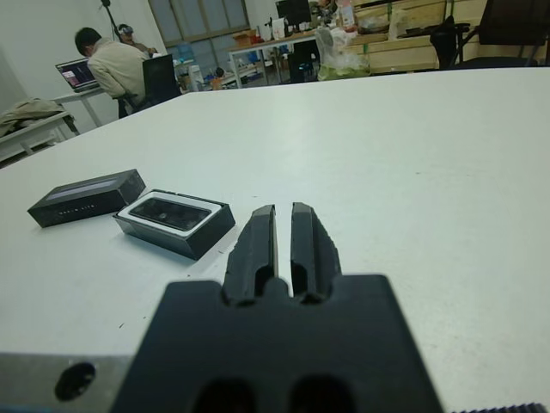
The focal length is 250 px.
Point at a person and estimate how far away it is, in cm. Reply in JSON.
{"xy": [116, 64], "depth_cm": 185.5}
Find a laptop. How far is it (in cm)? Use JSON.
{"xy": [76, 75], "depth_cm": 238.6}
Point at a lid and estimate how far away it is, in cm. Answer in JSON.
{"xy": [87, 196], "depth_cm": 27.5}
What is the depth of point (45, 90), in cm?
265.3
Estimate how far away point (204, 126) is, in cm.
51.3
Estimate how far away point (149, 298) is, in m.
0.175
